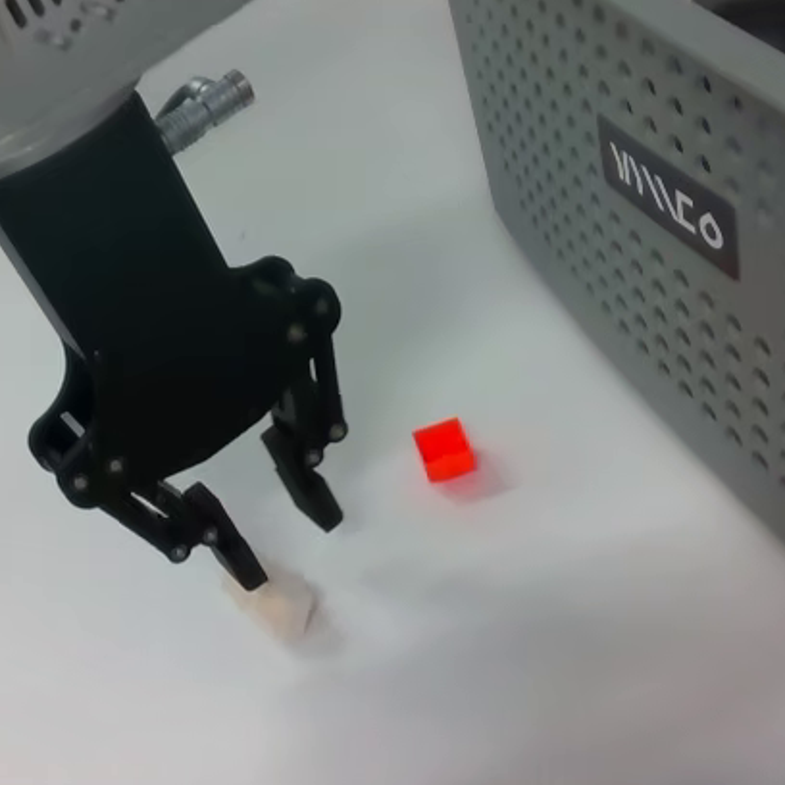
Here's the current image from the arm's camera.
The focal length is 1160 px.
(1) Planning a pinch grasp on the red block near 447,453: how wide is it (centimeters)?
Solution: Around 1.6cm, I'd say.
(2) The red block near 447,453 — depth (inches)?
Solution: That's 14.5in.
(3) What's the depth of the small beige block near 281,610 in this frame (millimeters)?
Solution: Around 346mm.
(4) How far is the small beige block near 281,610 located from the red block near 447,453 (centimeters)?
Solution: Roughly 7.3cm in a straight line.
